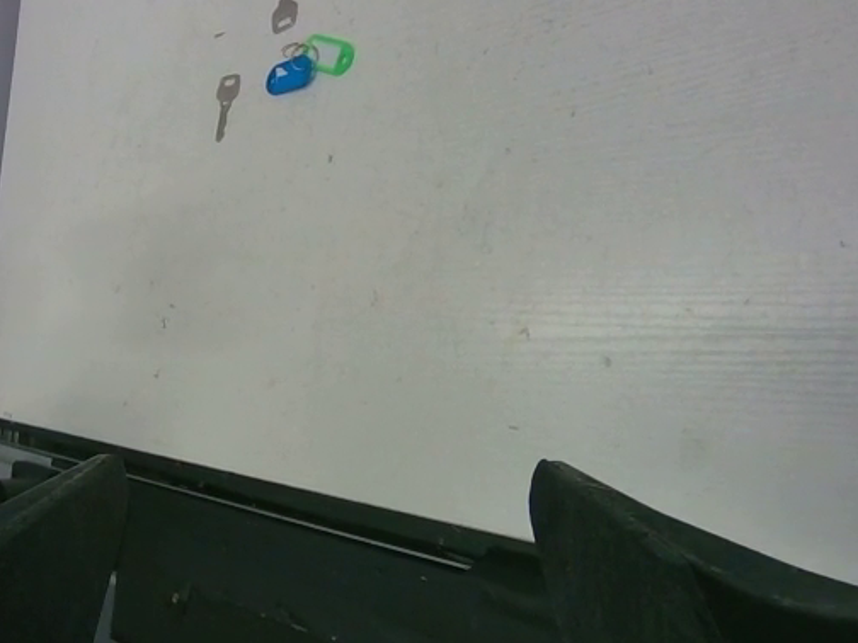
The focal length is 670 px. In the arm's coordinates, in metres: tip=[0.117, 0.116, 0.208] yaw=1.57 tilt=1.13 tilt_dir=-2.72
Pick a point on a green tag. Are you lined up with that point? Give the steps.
Green tag: at (319, 43)
Going straight down, the gripper lands at: (630, 464)
Offset right in the picture ≈ -0.197 m
Offset up in the picture ≈ 0.289 m
Picture right, in the arm's axes = (cos(yaw), sin(yaw)) = (cos(1.57), sin(1.57)) = (0.001, 1.000)
Picture up, in the arm's axes = (-sin(yaw), cos(yaw)) = (-1.000, 0.001)
Move = offset right × picture right + offset up × picture up = -0.197 × (0.001, 1.000) + 0.289 × (-1.000, 0.001) = (-0.289, -0.197) m
Goal = tip + move = (0.117, 0.116) + (-0.289, -0.197) = (-0.172, -0.081) m
Distance to move = √((-0.289)² + (-0.197)²) = 0.350 m
Lined up (within 0.02 m)? 0.350 ≥ 0.02, so no
